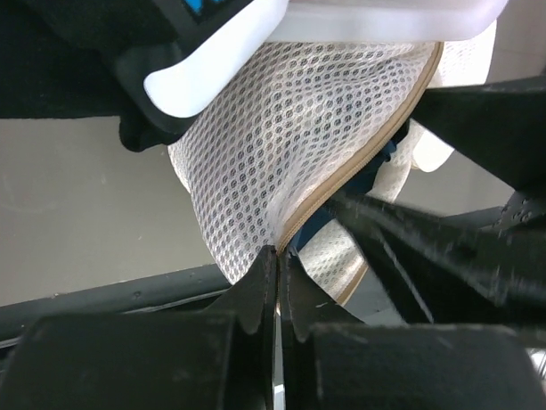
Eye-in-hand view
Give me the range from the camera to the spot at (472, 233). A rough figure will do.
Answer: 0.11 meters
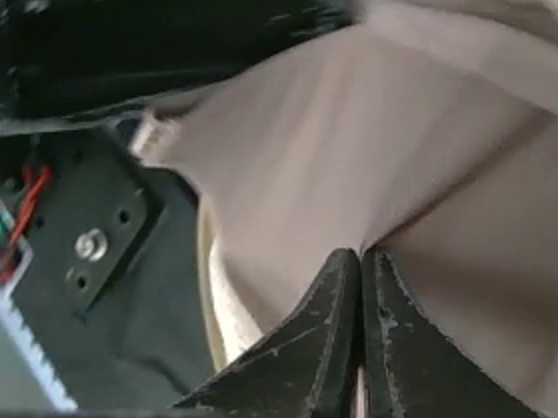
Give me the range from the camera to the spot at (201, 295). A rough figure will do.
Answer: 0.33 meters
